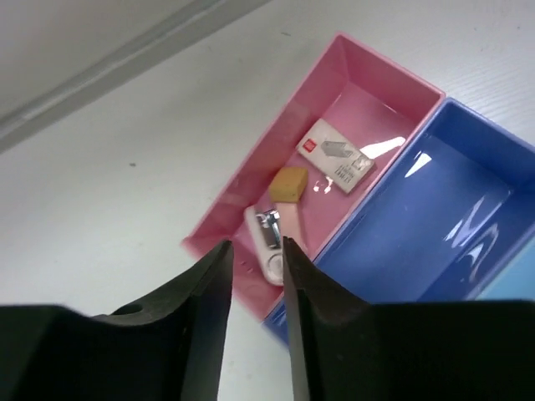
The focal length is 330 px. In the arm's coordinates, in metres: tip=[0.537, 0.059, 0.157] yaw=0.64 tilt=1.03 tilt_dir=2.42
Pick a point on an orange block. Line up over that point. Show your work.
Orange block: pixel (288, 185)
Where the gripper would land: (312, 243)
Error right in the picture ≈ -0.011 m
Error up in the picture ≈ 0.043 m
Picture right, in the arm's axes = (cos(yaw), sin(yaw)) = (cos(0.64), sin(0.64)) = (0.802, 0.597)
Picture up, in the arm's axes = (-sin(yaw), cos(yaw)) = (-0.597, 0.802)
Move = error right × picture right + error up × picture up = -0.011 × (0.802, 0.597) + 0.043 × (-0.597, 0.802) = (-0.034, 0.028) m
Goal = tip + move = (0.537, 0.059) + (-0.034, 0.028) = (0.503, 0.087) m
Distance to move = √((-0.034)² + 0.028²) = 0.044 m
Lined up already (within 0.02 m)? 0.044 ≥ 0.02, so no
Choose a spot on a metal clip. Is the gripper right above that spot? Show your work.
Metal clip: pixel (267, 242)
Where the gripper would land: (312, 243)
Error right in the picture ≈ -0.029 m
Error up in the picture ≈ 0.001 m
Picture right, in the arm's axes = (cos(yaw), sin(yaw)) = (cos(0.64), sin(0.64)) = (0.802, 0.597)
Picture up, in the arm's axes = (-sin(yaw), cos(yaw)) = (-0.597, 0.802)
Move = error right × picture right + error up × picture up = -0.029 × (0.802, 0.597) + 0.001 × (-0.597, 0.802) = (-0.024, -0.017) m
Goal = tip + move = (0.537, 0.059) + (-0.024, -0.017) = (0.513, 0.042) m
Distance to move = √((-0.024)² + (-0.017)²) = 0.029 m
Lined up (within 0.02 m)? 0.029 ≥ 0.02, so no
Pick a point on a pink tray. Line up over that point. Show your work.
Pink tray: pixel (252, 179)
Where the gripper would land: (312, 243)
Error right in the picture ≈ -0.032 m
Error up in the picture ≈ 0.045 m
Picture right, in the arm's axes = (cos(yaw), sin(yaw)) = (cos(0.64), sin(0.64)) = (0.802, 0.597)
Picture up, in the arm's axes = (-sin(yaw), cos(yaw)) = (-0.597, 0.802)
Move = error right × picture right + error up × picture up = -0.032 × (0.802, 0.597) + 0.045 × (-0.597, 0.802) = (-0.053, 0.017) m
Goal = tip + move = (0.537, 0.059) + (-0.053, 0.017) = (0.484, 0.076) m
Distance to move = √((-0.053)² + 0.017²) = 0.056 m
Lined up already (within 0.02 m)? 0.056 ≥ 0.02, so no
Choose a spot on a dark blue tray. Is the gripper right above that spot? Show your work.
Dark blue tray: pixel (435, 226)
Where the gripper would land: (312, 243)
Error right in the picture ≈ 0.088 m
Error up in the picture ≈ 0.011 m
Picture right, in the arm's axes = (cos(yaw), sin(yaw)) = (cos(0.64), sin(0.64)) = (0.802, 0.597)
Picture up, in the arm's axes = (-sin(yaw), cos(yaw)) = (-0.597, 0.802)
Move = error right × picture right + error up × picture up = 0.088 × (0.802, 0.597) + 0.011 × (-0.597, 0.802) = (0.064, 0.061) m
Goal = tip + move = (0.537, 0.059) + (0.064, 0.061) = (0.601, 0.120) m
Distance to move = √(0.064² + 0.061²) = 0.088 m
Lined up (within 0.02 m)? 0.088 ≥ 0.02, so no
